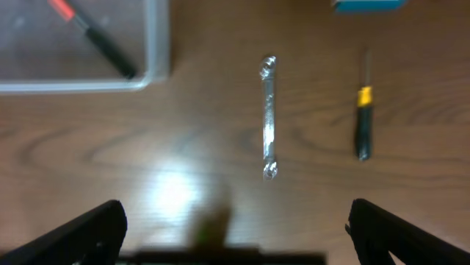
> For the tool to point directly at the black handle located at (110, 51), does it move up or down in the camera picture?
up
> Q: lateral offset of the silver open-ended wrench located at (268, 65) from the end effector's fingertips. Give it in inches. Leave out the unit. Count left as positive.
-1.8
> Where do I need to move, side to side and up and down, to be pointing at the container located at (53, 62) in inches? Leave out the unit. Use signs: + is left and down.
10.0, -0.9
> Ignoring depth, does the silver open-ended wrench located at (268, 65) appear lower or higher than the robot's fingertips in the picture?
higher
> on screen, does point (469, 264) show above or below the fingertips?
below
